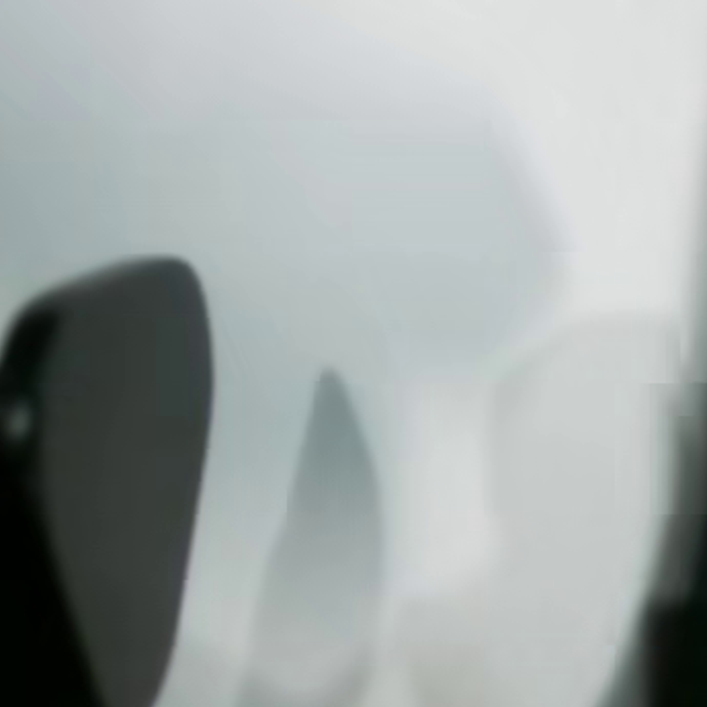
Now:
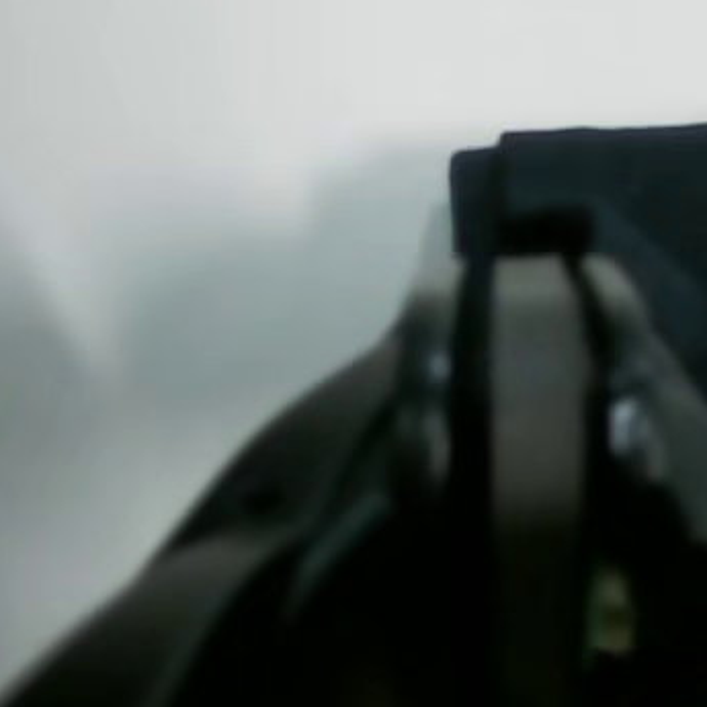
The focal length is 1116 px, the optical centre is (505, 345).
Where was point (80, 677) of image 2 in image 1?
on the gripper
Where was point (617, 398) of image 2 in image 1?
on the gripper
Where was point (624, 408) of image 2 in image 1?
on the gripper
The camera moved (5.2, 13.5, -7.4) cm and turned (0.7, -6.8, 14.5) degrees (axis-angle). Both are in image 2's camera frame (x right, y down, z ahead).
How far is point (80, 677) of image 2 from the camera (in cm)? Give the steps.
Same point in image 1: it moves with the camera, so can't triangulate
Depth by eye ≈ 6.8 cm
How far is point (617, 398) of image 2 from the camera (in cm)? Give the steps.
Same point in image 1: it moves with the camera, so can't triangulate
Depth by eye ≈ 9.8 cm
